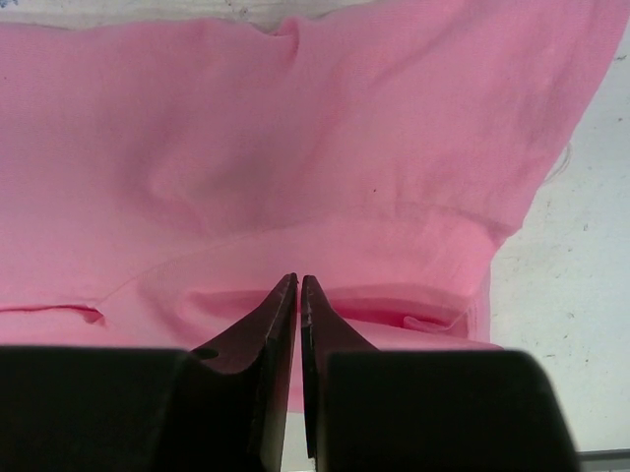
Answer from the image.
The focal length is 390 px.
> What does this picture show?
A pink cloth with some folds lies on a whitish surface, with the dark jaws of a gripper in front of it at the bottom of the view.
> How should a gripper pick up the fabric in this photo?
Pinch a raised fold or edge, then lift gently.
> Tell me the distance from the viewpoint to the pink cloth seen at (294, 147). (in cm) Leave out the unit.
15.4
